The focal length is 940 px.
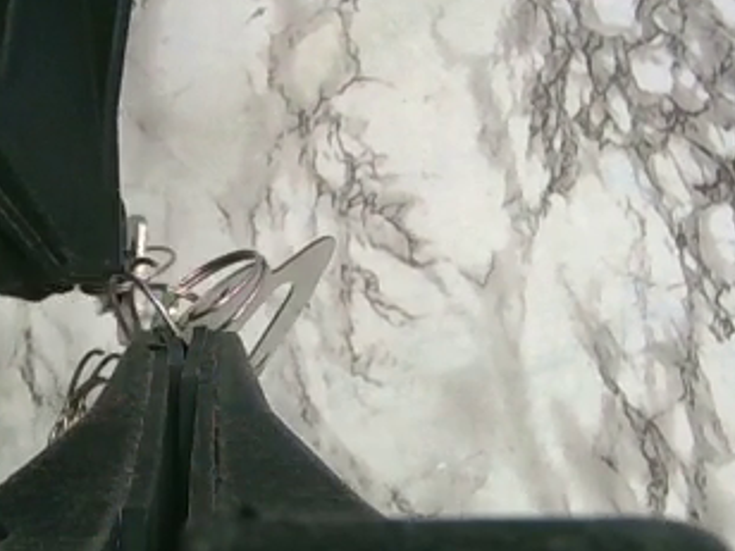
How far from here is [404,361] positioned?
1.224ft

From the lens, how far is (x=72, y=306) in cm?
34.7

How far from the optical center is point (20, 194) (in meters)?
0.140

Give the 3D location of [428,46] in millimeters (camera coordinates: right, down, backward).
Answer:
(28, -108, -445)

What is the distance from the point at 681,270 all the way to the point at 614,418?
80mm

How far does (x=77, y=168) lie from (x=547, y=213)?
0.298 m

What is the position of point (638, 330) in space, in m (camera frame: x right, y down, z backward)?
(0.110, 0.022, -0.406)

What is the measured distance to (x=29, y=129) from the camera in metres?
0.142

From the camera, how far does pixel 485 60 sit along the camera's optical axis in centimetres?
44.9

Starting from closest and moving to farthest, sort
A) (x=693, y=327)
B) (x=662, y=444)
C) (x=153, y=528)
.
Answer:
(x=153, y=528), (x=662, y=444), (x=693, y=327)

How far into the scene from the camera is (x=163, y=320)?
149mm

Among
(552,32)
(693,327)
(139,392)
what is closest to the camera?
(139,392)

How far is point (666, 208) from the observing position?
437mm

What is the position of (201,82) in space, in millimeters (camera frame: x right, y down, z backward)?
(-73, -85, -405)

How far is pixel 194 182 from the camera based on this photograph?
1.257ft

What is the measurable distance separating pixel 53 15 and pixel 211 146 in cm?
24.1

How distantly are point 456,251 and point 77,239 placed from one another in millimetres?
266

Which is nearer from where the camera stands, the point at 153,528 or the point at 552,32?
the point at 153,528

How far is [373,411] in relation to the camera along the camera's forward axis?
0.361m

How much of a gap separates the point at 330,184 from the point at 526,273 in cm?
8.9

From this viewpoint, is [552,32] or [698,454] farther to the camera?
[552,32]

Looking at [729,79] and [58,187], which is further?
[729,79]

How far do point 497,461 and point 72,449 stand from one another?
0.289 metres
